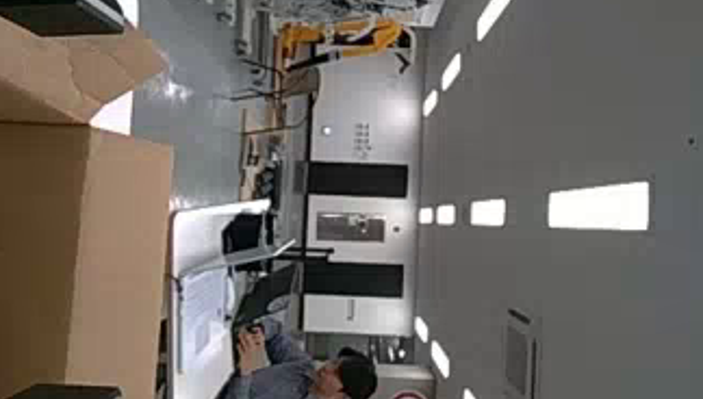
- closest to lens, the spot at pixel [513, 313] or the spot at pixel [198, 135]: spot at pixel [198, 135]
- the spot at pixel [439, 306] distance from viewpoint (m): 7.55
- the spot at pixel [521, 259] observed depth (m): 4.28
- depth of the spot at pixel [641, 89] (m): 2.68
